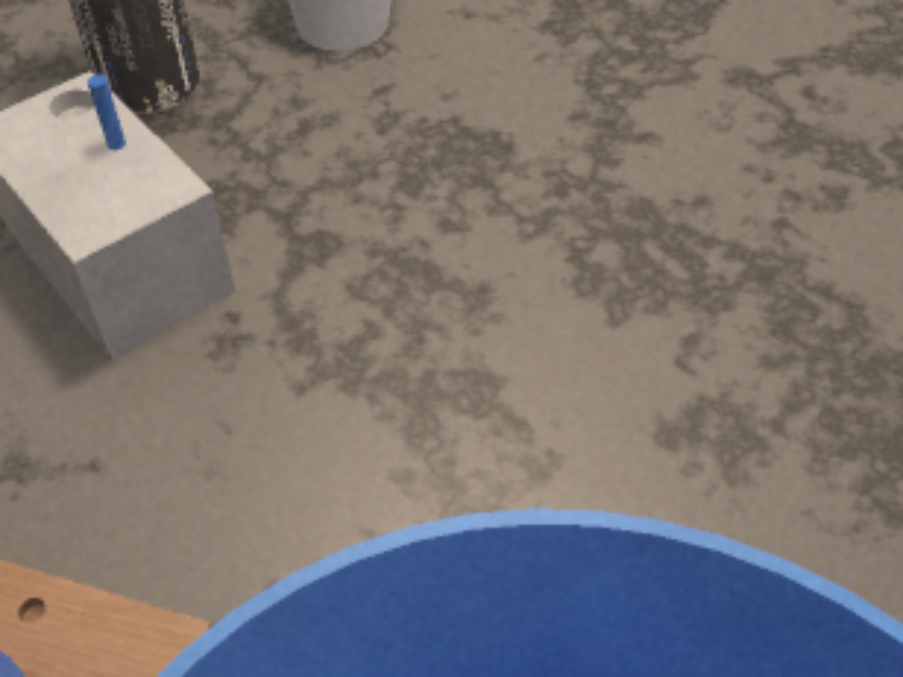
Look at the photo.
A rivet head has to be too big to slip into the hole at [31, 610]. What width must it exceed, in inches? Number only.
0.4
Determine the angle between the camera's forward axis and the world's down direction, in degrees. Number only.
39
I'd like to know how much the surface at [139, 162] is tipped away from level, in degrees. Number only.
0
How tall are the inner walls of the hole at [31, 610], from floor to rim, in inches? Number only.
0.2
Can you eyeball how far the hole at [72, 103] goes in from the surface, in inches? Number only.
0.3
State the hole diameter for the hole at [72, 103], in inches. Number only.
0.8
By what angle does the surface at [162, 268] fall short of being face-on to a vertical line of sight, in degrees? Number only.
90
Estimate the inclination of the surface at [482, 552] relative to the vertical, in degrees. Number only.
2
